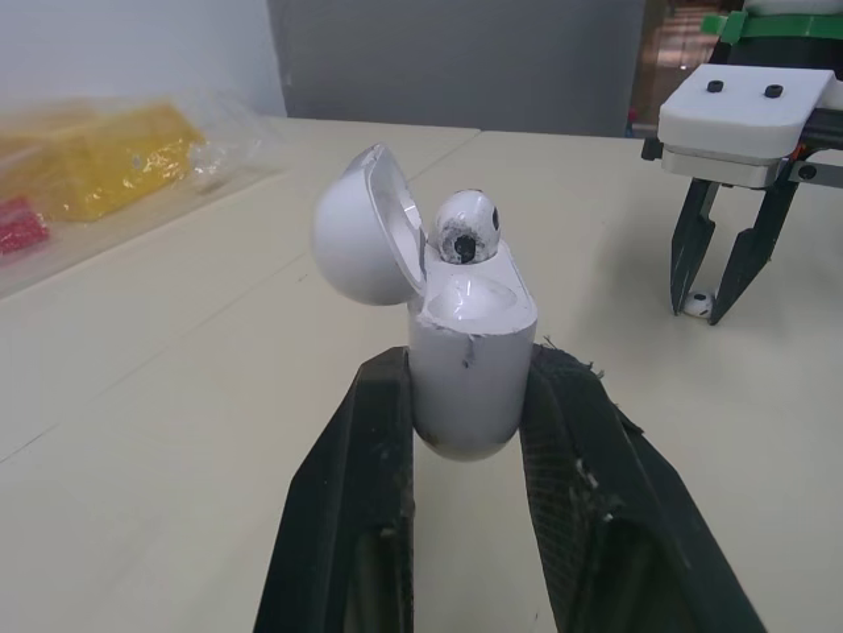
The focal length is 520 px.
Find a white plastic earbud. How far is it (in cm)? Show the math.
Pixel: (466, 230)
Opposite edges: (464, 191), (464, 263)
Size in the image = 263 - 191 = 72 px
Actual size: about 1.2 cm
Distance from the camera = focal length * actual size / size in the image = 520 * 1.2 / 72 = 8.7 cm
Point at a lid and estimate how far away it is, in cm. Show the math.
Pixel: (366, 238)
Opposite edges: (342, 176), (393, 303)
Size in the image = sqrt((393 - 342)^2 + (303 - 176)^2) = 137 px
Actual size: about 2.1 cm
Distance from the camera = focal length * actual size / size in the image = 520 * 2.1 / 137 = 8.0 cm
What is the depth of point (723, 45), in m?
0.226
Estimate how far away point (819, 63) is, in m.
0.212
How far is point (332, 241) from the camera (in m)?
0.076
